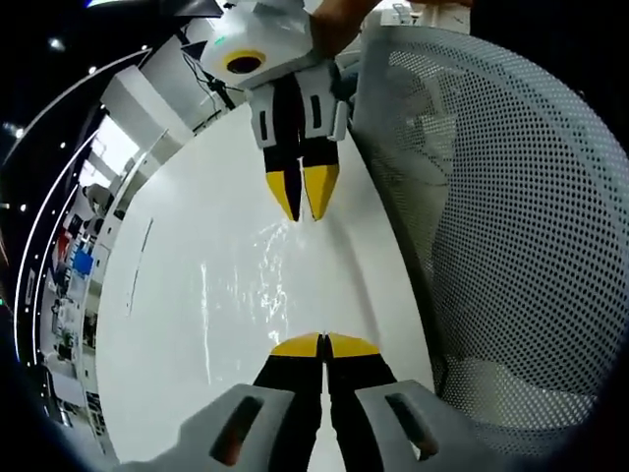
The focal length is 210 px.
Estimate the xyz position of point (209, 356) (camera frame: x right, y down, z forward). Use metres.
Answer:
(-0.135, 0.147, 0.199)

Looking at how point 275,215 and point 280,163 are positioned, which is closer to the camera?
point 280,163

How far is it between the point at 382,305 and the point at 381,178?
15.0cm

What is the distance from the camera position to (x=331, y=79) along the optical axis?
0.12 meters

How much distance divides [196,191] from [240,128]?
0.737 ft

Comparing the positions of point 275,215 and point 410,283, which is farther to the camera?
point 275,215

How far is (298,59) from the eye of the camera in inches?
4.06

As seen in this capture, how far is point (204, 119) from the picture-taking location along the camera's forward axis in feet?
12.15

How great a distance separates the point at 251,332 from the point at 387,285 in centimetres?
14.7

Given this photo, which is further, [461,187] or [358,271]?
[358,271]

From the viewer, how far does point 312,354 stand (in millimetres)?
82

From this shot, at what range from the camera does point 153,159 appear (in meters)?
2.21

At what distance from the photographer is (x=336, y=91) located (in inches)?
4.99

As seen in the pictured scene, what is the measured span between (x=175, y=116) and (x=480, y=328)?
4.80 meters

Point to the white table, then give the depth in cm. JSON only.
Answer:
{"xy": [168, 334], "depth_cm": 24.1}

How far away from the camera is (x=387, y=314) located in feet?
0.52

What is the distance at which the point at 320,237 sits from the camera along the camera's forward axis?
0.724 feet

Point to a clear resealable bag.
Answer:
(257, 281)

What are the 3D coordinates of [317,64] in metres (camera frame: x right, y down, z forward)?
(-0.001, -0.127, 0.114)
